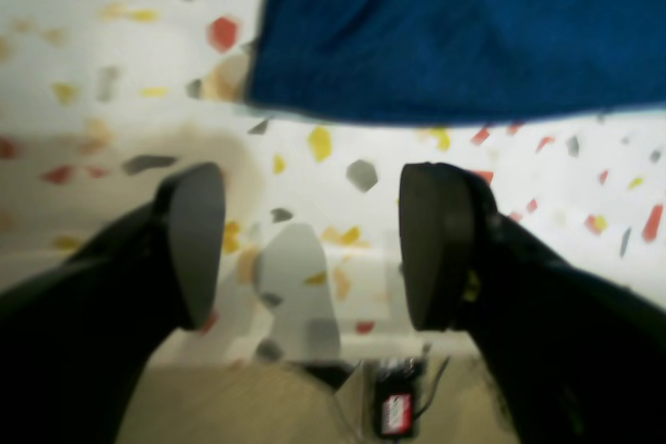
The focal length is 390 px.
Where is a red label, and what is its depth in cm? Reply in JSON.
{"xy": [394, 412], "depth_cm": 98.3}
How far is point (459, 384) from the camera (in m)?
1.054
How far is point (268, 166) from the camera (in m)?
0.168
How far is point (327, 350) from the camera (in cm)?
15.2
